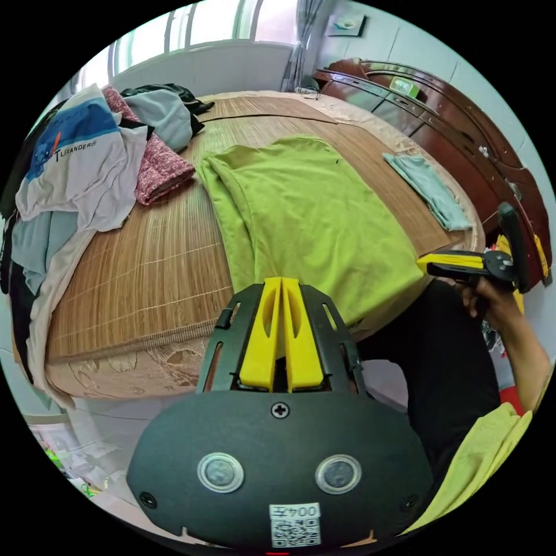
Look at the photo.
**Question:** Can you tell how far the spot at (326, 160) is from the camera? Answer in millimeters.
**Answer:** 350

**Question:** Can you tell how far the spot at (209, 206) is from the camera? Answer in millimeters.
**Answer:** 286

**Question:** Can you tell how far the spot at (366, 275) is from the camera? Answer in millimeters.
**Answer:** 234

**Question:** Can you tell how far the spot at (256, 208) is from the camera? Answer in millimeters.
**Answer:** 231

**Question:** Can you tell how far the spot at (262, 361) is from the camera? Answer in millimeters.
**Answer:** 68

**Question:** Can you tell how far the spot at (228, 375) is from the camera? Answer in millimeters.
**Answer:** 61

